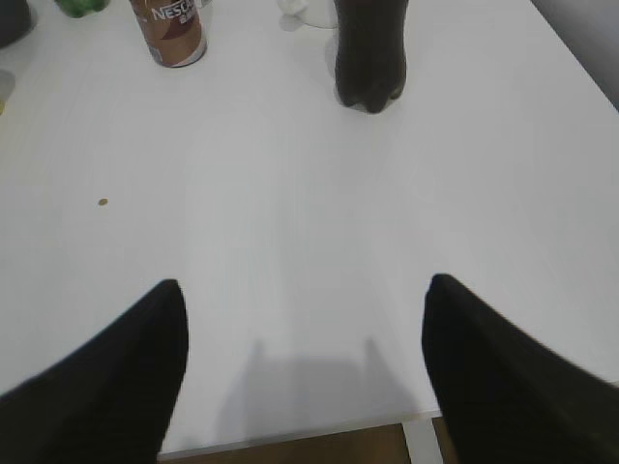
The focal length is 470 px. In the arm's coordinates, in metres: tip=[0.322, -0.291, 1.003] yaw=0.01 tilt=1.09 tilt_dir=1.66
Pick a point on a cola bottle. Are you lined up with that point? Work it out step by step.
Cola bottle: at (370, 54)
Where the gripper would land, going straight down: (348, 446)
Error right in the picture ≈ 0.036 m
Error up in the picture ≈ 0.237 m
Picture right, in the arm's axes = (cos(yaw), sin(yaw)) = (cos(0.01), sin(0.01)) = (1.000, 0.010)
Picture up, in the arm's axes = (-sin(yaw), cos(yaw)) = (-0.010, 1.000)
Move = error right · picture right + error up · picture up = 0.036 · (1.000, 0.010) + 0.237 · (-0.010, 1.000) = (0.034, 0.237) m
New position = tip + move = (0.322, -0.291) + (0.034, 0.237) = (0.356, -0.054) m
Length of the move = √(0.034² + 0.237²) = 0.239 m
Lined up (within 0.02 m)? 0.239 ≥ 0.02, so no
